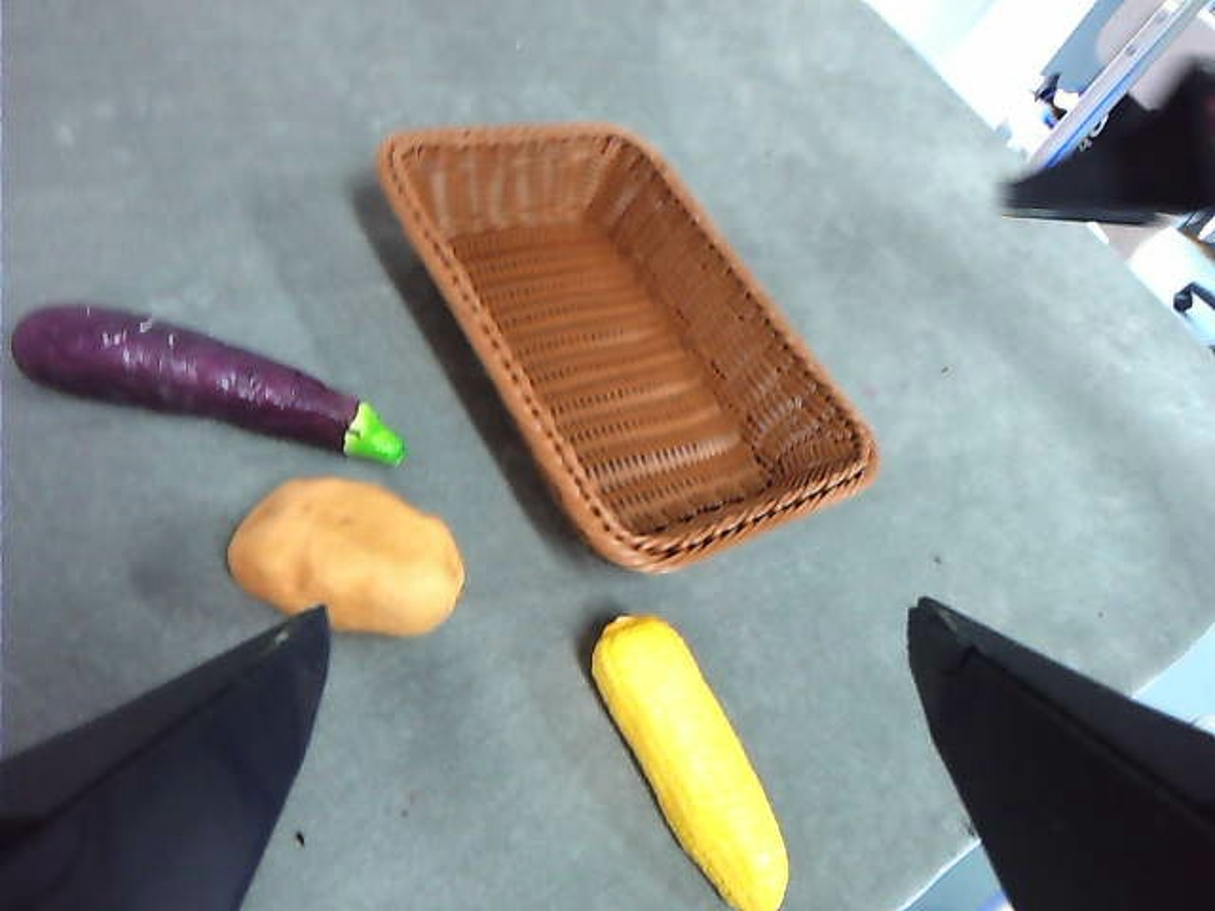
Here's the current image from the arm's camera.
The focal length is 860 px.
Prompt: In terms of actual physical length, which is longer, the eggplant or the basket @ (680, 422)?
[A] the eggplant
[B] the basket
Response: [B] the basket

Prompt: To bring the potato to the yellow corn cob, should the robot move it toward the left or the right side of the image?
[A] left
[B] right
Response: [B] right

Prompt: Compared with the eggplant, which side is the potato on in the image, left or right?
[A] right
[B] left
Response: [A] right

Prompt: To reach the yellow corn cob in this image, which way should the basket @ (680, 422) go vertically?
[A] up
[B] down
Response: [B] down

Prompt: Is the potato a place that the basket @ (680, 422) reaches by moving closer to the camera or farther from the camera?
[A] farther
[B] closer
Response: [B] closer

